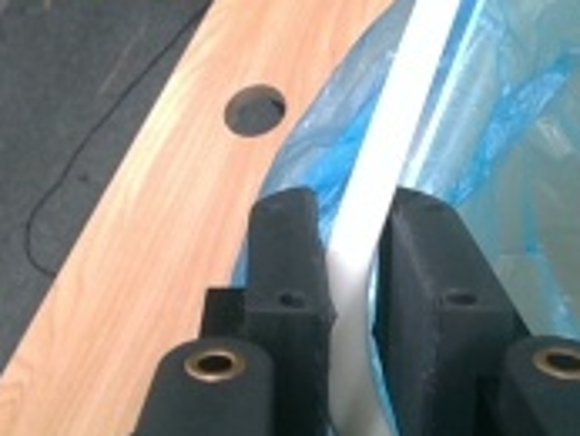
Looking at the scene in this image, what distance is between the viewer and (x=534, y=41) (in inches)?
6.67

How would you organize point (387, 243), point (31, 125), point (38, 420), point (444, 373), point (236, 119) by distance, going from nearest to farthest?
point (444, 373) < point (387, 243) < point (38, 420) < point (236, 119) < point (31, 125)

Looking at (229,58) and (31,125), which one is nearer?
(229,58)

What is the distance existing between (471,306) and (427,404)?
0.01m

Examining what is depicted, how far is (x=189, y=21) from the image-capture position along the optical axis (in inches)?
56.15

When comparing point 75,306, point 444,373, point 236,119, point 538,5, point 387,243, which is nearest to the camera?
point 444,373

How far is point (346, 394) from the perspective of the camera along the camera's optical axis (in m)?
0.09

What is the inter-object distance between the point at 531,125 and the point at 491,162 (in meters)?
0.01

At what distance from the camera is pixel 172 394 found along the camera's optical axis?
0.225ft

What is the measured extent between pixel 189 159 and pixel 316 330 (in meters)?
0.48

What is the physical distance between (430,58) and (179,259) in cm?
40.7

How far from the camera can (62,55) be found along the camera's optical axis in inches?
56.71

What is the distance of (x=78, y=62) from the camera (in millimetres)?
1427

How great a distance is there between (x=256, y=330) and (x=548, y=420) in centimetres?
3.1

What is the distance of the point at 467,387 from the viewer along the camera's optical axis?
0.08 meters

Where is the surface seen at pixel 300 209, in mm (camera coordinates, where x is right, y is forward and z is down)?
(1, 110, -1)

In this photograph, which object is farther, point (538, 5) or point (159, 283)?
point (159, 283)

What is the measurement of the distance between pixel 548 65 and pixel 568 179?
2.9cm

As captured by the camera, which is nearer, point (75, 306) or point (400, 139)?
point (400, 139)

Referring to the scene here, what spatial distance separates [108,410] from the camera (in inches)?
18.22

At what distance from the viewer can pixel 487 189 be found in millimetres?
171

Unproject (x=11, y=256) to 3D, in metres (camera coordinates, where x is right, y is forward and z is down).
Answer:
(-0.478, 1.238, 0.066)

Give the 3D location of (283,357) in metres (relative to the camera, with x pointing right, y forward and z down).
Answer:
(-0.001, 0.080, 0.015)
